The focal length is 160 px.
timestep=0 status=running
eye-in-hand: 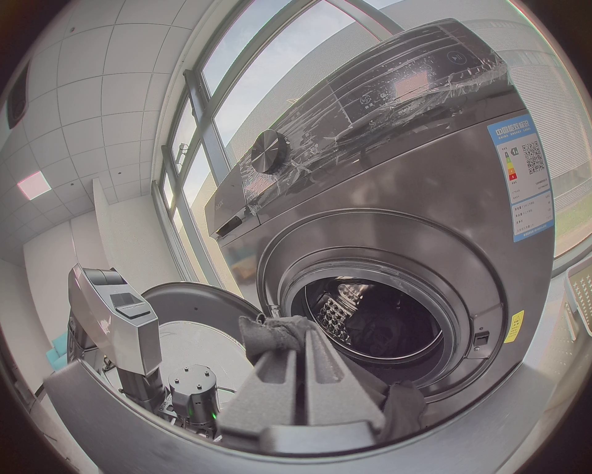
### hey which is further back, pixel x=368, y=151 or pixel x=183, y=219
Pixel x=183, y=219

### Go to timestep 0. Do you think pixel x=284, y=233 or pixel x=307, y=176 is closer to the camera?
Pixel x=307, y=176

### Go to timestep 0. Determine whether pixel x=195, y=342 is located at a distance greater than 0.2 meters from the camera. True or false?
True

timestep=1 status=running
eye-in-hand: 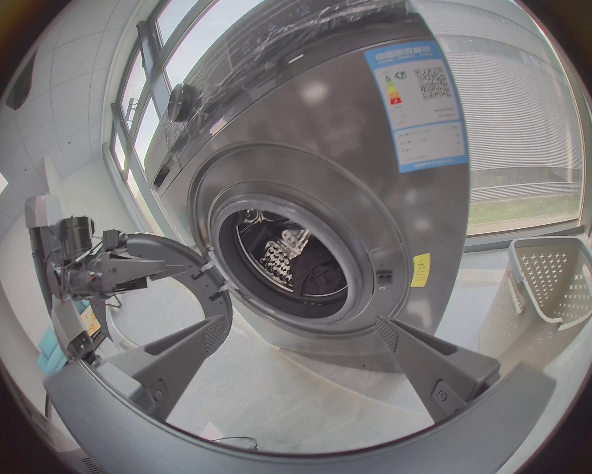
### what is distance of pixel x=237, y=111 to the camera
About 0.142 meters

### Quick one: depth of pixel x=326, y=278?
About 0.403 meters

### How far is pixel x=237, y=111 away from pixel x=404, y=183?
About 0.186 meters

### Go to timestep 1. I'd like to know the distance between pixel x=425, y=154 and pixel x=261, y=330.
About 0.661 meters

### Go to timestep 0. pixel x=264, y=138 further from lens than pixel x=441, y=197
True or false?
True

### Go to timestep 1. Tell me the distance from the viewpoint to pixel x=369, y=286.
About 0.218 meters

